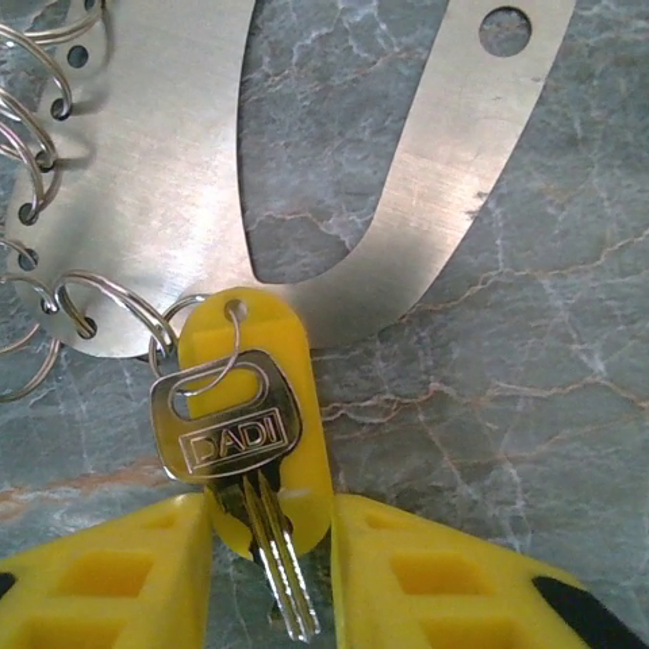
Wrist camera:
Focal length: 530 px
Query: left or right of the jaws: the flat oval steel plate at [173, 162]
Result: Left
Query: how far do I still have to push forward to be even with the yellow tag at [287, 367]
Result: Roughly 0.8cm
Query: sideways offset the silver key at [233, 421] vs gripper
Result: Left: 0.7cm
Query: How far left or right of the fingertips is the yellow tag at [287, 367]?
Result: Right: 0.2cm
Query: State the up/down offset of the flat oval steel plate at [173, 162] from the gripper's pointing line in the tool frame.
Result: Up: 5.6cm
